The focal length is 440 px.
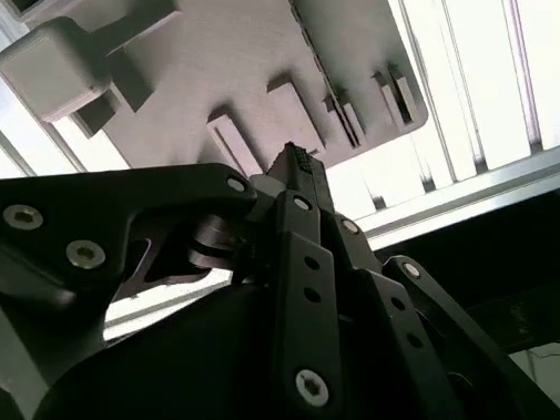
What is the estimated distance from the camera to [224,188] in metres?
0.110

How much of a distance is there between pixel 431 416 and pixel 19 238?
2.80 inches

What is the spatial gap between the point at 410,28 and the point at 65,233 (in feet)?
0.862

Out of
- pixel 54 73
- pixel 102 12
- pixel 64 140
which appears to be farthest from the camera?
pixel 64 140

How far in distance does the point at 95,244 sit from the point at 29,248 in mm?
11

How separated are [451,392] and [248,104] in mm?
251

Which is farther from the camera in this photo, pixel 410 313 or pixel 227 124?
pixel 227 124

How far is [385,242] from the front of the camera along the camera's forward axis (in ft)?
1.206

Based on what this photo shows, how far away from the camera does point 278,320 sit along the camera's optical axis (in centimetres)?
7.5

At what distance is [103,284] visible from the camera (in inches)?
2.80

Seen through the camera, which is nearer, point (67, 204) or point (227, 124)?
point (67, 204)

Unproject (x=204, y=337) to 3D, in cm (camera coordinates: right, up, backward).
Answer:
(-1.2, -2.1, -7.2)

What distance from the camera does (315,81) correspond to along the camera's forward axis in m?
0.290

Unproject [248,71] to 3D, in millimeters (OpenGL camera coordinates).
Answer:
(-20, 91, -287)

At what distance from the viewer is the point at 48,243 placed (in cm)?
7.2

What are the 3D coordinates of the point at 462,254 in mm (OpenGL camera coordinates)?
(489, -119, -1187)

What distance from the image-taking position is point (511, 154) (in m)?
0.324

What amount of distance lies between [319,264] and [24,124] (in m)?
0.306

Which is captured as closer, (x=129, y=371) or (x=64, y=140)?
(x=129, y=371)

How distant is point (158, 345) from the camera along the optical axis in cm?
6.7

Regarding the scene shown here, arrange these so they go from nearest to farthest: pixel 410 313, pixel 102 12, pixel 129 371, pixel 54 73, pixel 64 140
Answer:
pixel 129 371 → pixel 410 313 → pixel 54 73 → pixel 102 12 → pixel 64 140

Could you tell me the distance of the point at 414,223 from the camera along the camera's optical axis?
0.359 m

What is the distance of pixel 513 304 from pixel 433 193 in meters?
0.826
